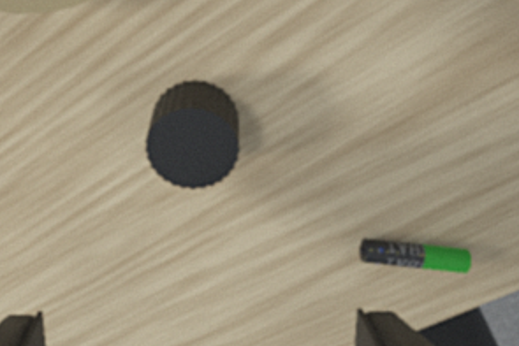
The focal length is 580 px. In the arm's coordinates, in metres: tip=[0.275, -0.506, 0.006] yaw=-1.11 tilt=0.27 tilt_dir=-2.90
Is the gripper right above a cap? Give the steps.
Cap: pixel (194, 136)
Spot straight below the gripper: (211, 125)
Error right in the picture ≈ -0.005 m
Error up in the picture ≈ -0.004 m
Picture right, in the arm's axes = (cos(yaw), sin(yaw)) = (cos(-1.11), sin(-1.11)) = (0.445, -0.896)
Picture up, in the arm's axes = (-sin(yaw), cos(yaw)) = (0.896, 0.445)
Move = error right · picture right + error up · picture up = -0.005 · (0.445, -0.896) + (-0.004) · (0.896, 0.445) = (-0.006, 0.003) m
Target = tip + move = (0.275, -0.506) + (-0.006, 0.003) = (0.269, -0.503) m
Distance to move = √((-0.006)² + 0.003²) = 0.007 m
Lined up (within 0.02 m)? 0.007 < 0.02, so yes
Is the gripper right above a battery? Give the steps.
Battery: pixel (416, 255)
Spot straight below the gripper: (211, 125)
Error right in the picture ≈ 0.085 m
Error up in the picture ≈ -0.069 m
Picture right, in the arm's axes = (cos(yaw), sin(yaw)) = (cos(-1.11), sin(-1.11)) = (0.445, -0.896)
Picture up, in the arm's axes = (-sin(yaw), cos(yaw)) = (0.896, 0.445)
Move = error right · picture right + error up · picture up = 0.085 · (0.445, -0.896) + (-0.069) · (0.896, 0.445) = (-0.024, -0.107) m
Target = tip + move = (0.275, -0.506) + (-0.024, -0.107) = (0.251, -0.613) m
Distance to move = √((-0.024)² + (-0.107)²) = 0.110 m
Lined up (within 0.02 m)? 0.110 ≥ 0.02, so no
